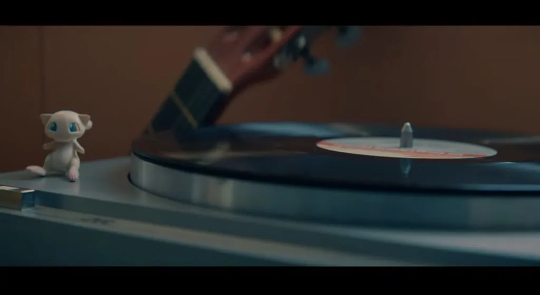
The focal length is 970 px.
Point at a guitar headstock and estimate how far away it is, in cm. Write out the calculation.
Position in the image: (265, 51)
Edges: (195, 57), (356, 36)
Span in pixels = √((356 − 195)² + (57 − 36)²) = 162 px
Actual span ≈ 11.2 cm
Distance = focal length × actual span ÷ span in pixels = 970 × 11.2 ÷ 162 = 67.1 cm
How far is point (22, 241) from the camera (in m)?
0.437
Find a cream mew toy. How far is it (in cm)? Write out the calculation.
Position in the image: (63, 143)
Edges: (56, 173), (70, 110)
Span in pixels = √((70 − 56)² + (173 − 110)²) = 65 px
Actual span ≈ 3.2 cm
Distance = focal length × actual span ÷ span in pixels = 970 × 3.2 ÷ 65 = 47.8 cm
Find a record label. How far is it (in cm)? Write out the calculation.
Position in the image: (410, 153)
Edges: (318, 145), (496, 151)
Span in pixels = √((496 − 318)² + (151 − 145)²) = 178 px
Actual span ≈ 10.1 cm
Distance = focal length × actual span ÷ span in pixels = 970 × 10.1 ÷ 178 = 55.0 cm
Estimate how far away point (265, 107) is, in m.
0.883
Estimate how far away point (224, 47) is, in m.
0.685
